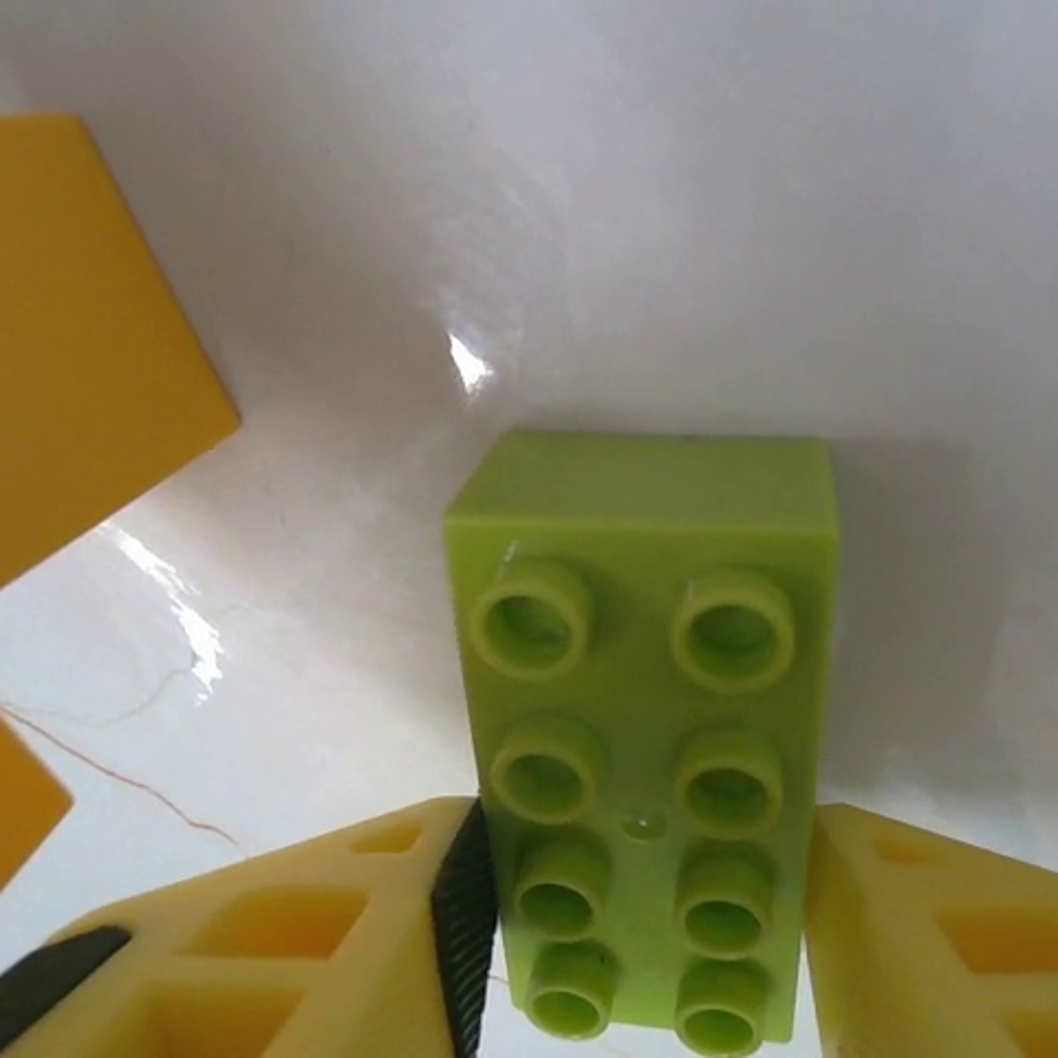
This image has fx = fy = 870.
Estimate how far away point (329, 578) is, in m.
0.098
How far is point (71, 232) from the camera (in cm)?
7.4
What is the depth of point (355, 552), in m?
0.096
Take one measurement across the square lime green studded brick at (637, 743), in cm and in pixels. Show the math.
Real size ≈ 3.1 cm
Edges: (475, 739), (819, 748)
Size in pixels = sqrt((819 - 475)^2 + (748 - 739)^2) = 344 px
